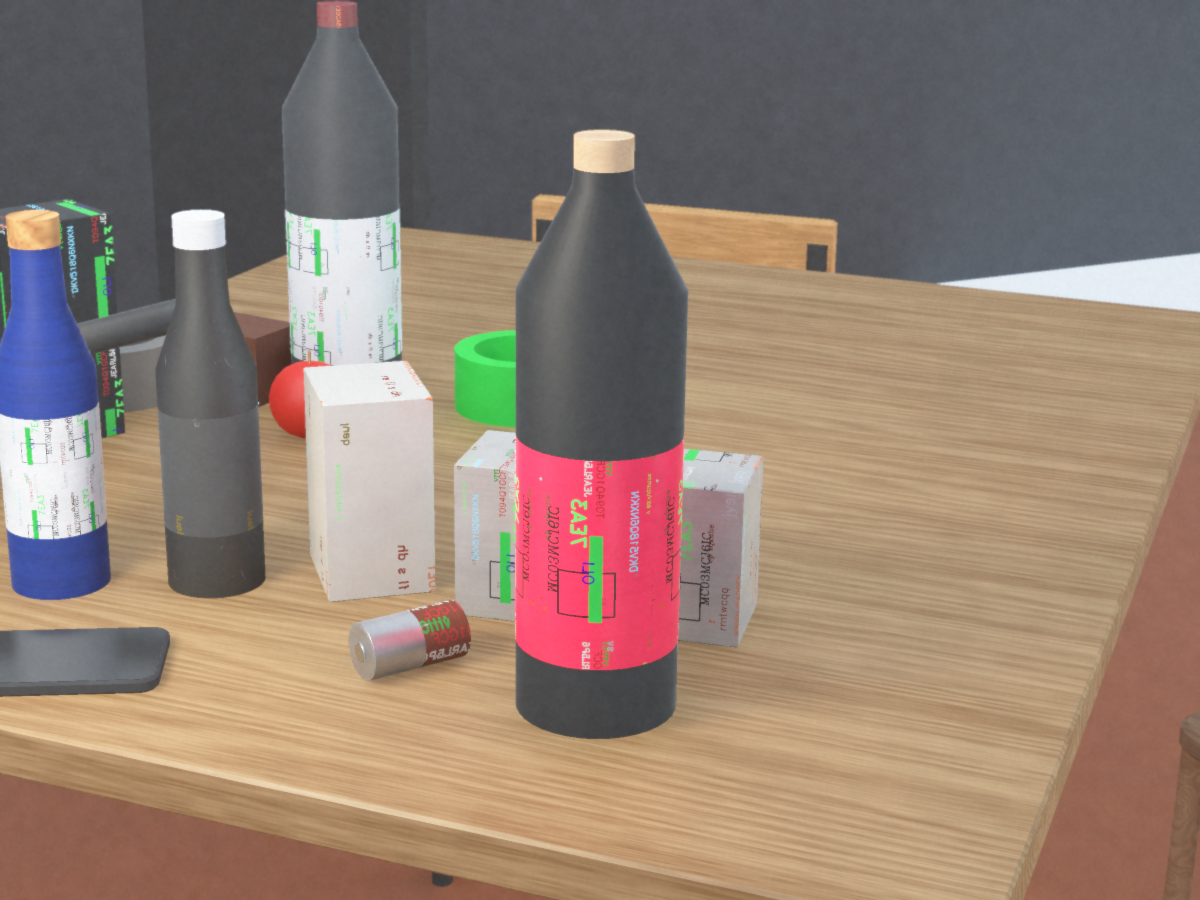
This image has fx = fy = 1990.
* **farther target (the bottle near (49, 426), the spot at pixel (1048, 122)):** the spot at pixel (1048, 122)
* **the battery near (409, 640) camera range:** 1.106 metres
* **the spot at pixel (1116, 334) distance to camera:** 1.814 metres
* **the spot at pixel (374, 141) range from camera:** 1.502 metres
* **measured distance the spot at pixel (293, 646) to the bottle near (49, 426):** 0.196 metres
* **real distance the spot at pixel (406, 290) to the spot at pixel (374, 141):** 0.432 metres
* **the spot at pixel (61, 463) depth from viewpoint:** 1.185 metres
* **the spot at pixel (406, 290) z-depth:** 1.927 metres
